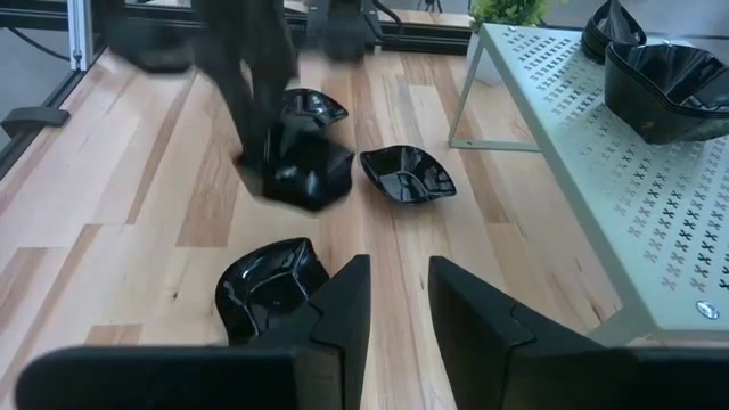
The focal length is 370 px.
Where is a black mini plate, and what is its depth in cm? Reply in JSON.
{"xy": [403, 171], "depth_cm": 41.2}
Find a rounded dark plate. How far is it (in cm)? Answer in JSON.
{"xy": [275, 278], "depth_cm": 30.8}
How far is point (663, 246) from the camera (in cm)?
19.6
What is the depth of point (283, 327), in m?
0.07
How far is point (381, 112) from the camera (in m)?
0.52
